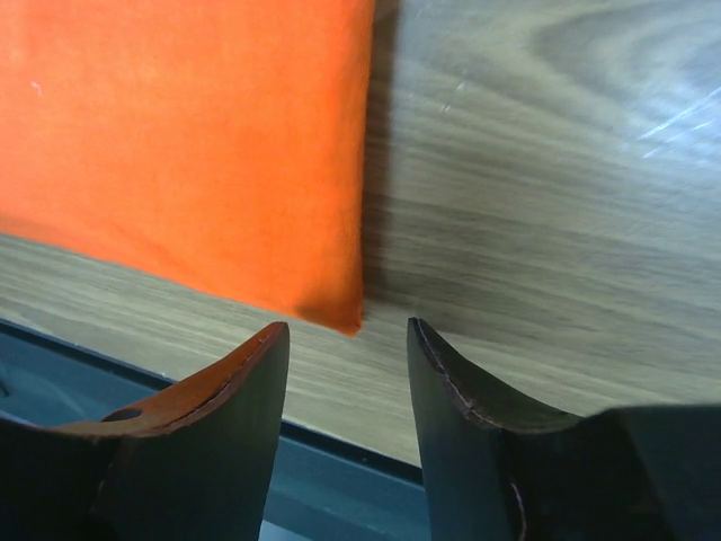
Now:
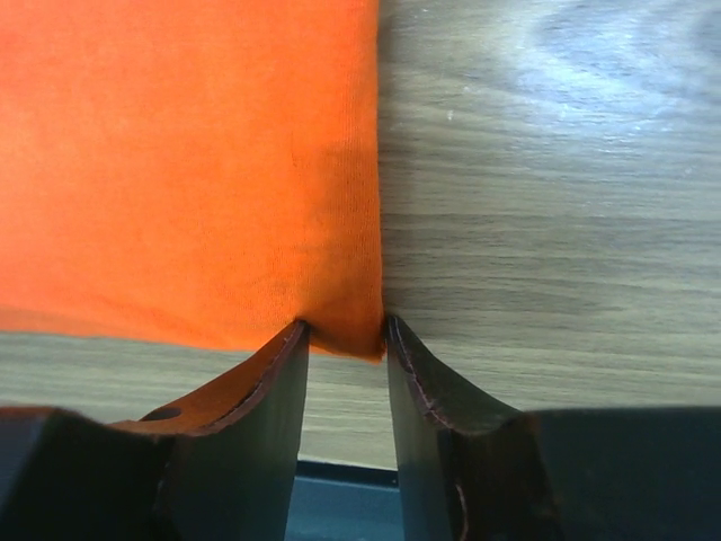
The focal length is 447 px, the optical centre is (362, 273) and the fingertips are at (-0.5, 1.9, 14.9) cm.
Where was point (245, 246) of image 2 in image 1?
[243, 202]
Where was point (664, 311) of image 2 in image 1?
[634, 340]
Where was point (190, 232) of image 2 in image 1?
[198, 181]
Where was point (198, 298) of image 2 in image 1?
[200, 243]
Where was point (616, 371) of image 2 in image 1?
[583, 392]
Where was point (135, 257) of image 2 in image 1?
[149, 195]
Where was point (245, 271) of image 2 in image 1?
[241, 226]
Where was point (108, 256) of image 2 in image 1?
[131, 189]
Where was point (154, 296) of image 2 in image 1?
[161, 234]
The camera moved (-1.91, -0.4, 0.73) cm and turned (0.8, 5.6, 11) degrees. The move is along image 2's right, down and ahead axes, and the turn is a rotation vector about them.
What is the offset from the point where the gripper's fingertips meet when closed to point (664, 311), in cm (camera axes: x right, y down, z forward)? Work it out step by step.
Match in image 1: (634, 340)
Lens distortion: small
With the camera's turn undone = (634, 340) rotated by (-0.8, -5.6, -11) degrees = (586, 296)
Disparity in x = 586 - 664 = -78 px
Pixels from centre = 586 - 362 = 224 px
Depth = (focal length · move right - pixels from centre · move ahead) / disparity = (447 · (-1.91) - 224 · 0.73) / (-78) = (-853.77 - 163.52) / (-78) = -1017.29 / (-78) = 13.0 cm
Right of the camera = (x - centre x) · depth / focal length = (664 - 362) · 13.0 / 447 = 8.8 cm
Down from the camera = (y - centre y) · depth / focal length = (311 - 273) · 13.0 / 447 = 1.1 cm
From the fingertips = (right, down, depth) - fingertips = (8.8, 1.1, 13.0) - (-0.5, 1.9, 14.9) = (9.3, -0.8, -1.9) cm
Between the fingers? no
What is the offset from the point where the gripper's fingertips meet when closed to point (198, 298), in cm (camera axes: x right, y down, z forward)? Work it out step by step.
Match in image 1: (200, 243)
Lens distortion: small
With the camera's turn undone = (200, 243) rotated by (-0.8, -5.6, -11) degrees = (147, 285)
Disparity in x = 147 - 198 = -51 px
Pixels from centre = 147 - 362 = -215 px
Depth = (focal length · move right - pixels from centre · move ahead) / disparity = (447 · (-1.91) - (-215) · 0.73) / (-51) = (-853.77 - (-156.95)) / (-51) = -696.82 / (-51) = 13.7 cm
Right of the camera = (x - centre x) · depth / focal length = (198 - 362) · 13.7 / 447 = -5.0 cm
Down from the camera = (y - centre y) · depth / focal length = (298 - 273) · 13.7 / 447 = 0.8 cm
From the fingertips = (right, down, depth) - fingertips = (-5.0, 0.8, 13.7) - (-0.5, 1.9, 14.9) = (-4.5, -1.1, -1.2) cm
Between the fingers? maybe
